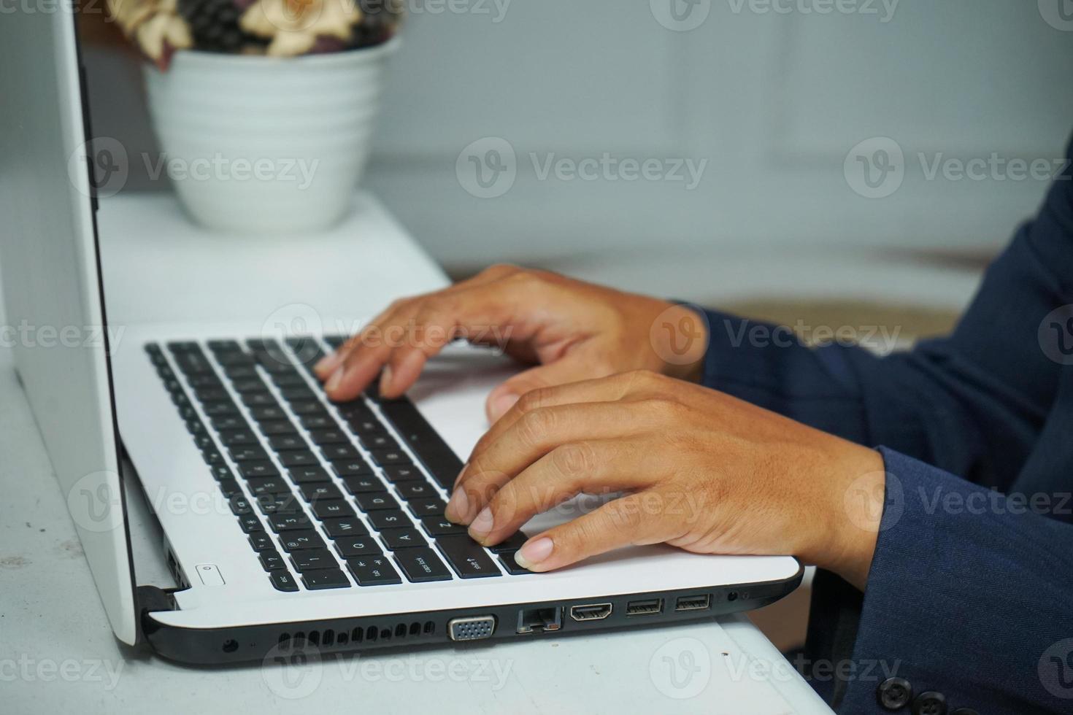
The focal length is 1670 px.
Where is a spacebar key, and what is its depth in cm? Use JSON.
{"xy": [422, 441], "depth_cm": 76.3}
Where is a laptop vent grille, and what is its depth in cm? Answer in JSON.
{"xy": [356, 635], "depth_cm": 62.1}
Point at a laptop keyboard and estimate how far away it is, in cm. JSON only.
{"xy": [323, 470], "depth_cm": 72.3}
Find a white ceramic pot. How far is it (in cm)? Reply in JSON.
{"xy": [267, 134], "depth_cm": 100.5}
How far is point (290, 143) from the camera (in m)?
1.013
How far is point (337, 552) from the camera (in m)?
0.652
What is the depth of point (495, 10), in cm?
133.0
